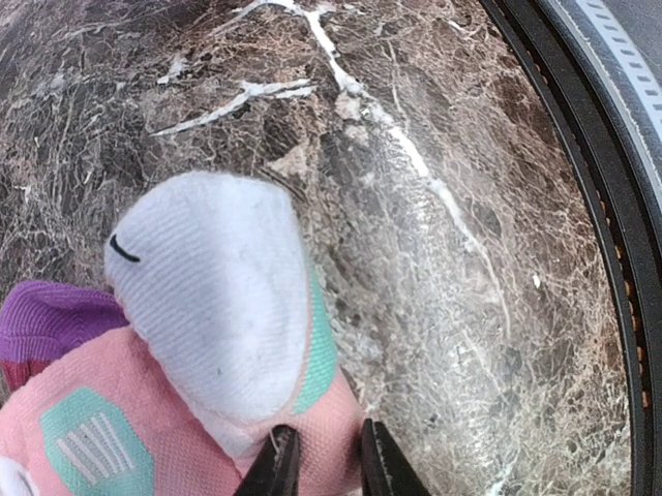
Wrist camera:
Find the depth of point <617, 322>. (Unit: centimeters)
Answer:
Depth: 11.9 cm.
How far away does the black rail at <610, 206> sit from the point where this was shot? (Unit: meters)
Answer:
I'd say 0.131 m.
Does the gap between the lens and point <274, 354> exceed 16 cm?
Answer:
No.
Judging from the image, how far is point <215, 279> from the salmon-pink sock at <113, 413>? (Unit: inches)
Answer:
It's about 2.7 in.
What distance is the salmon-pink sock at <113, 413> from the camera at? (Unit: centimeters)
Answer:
The camera is 9.2 cm from the salmon-pink sock at <113, 413>.
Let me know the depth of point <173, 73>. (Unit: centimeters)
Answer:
The camera is 14.4 cm from point <173, 73>.
